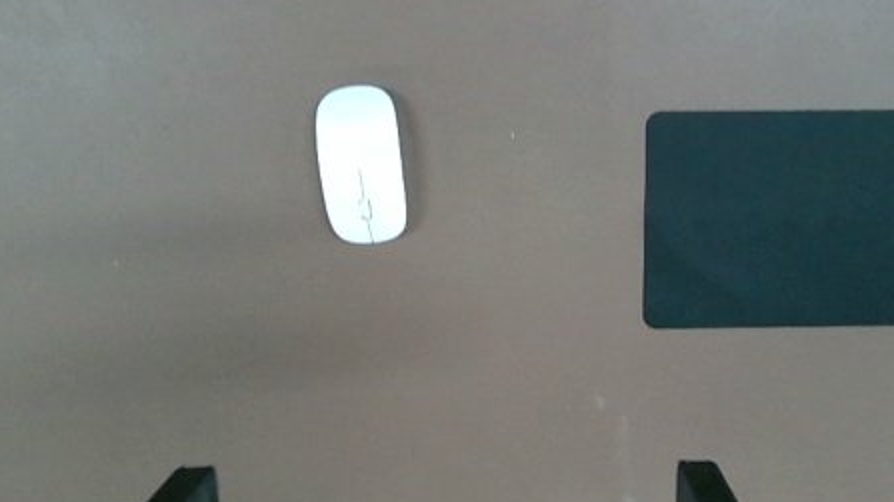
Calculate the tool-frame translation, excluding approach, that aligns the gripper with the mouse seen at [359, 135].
Move 0.090 metres to the left and 0.063 metres up.

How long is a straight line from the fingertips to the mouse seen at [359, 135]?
About 0.406 metres straight-line.

